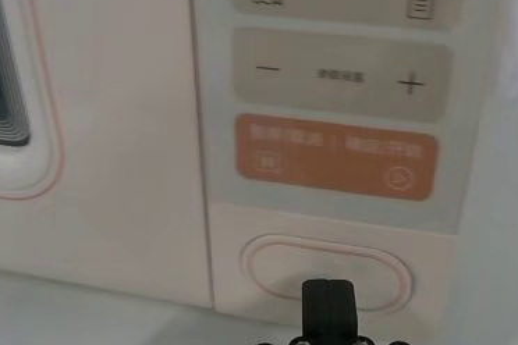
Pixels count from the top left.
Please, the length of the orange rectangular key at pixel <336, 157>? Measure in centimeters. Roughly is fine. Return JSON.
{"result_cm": 6}

